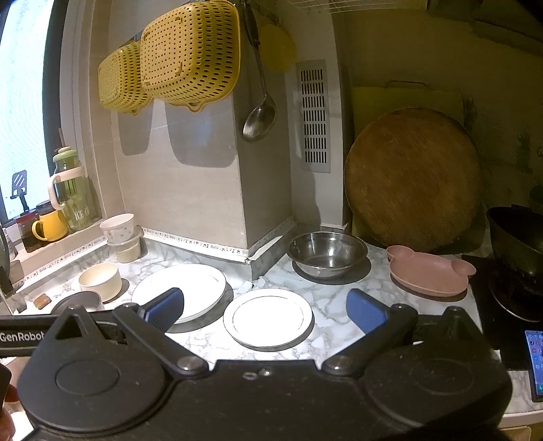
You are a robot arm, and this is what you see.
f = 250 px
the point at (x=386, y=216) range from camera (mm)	596
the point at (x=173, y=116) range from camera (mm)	502
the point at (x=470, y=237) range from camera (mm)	561
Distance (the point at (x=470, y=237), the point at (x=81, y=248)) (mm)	1154
